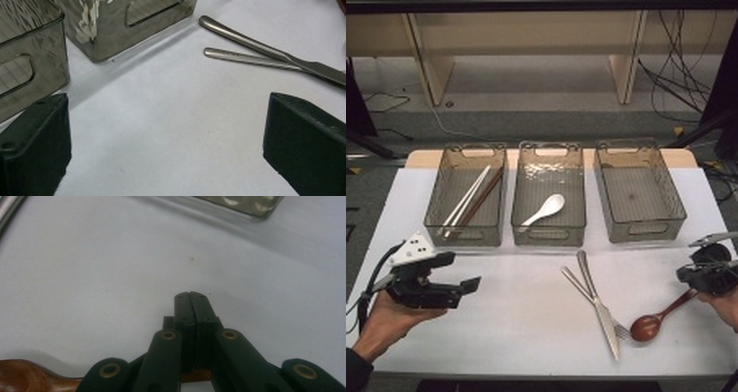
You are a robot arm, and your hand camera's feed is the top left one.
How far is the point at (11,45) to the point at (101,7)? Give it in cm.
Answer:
7.7 cm.
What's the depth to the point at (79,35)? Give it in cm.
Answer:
26.2 cm.
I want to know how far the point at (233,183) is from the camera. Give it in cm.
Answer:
22.6 cm.
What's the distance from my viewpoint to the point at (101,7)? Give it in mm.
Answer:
219 mm.
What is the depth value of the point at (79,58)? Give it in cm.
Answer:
27.2 cm.
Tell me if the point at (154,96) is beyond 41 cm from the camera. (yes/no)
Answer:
No.
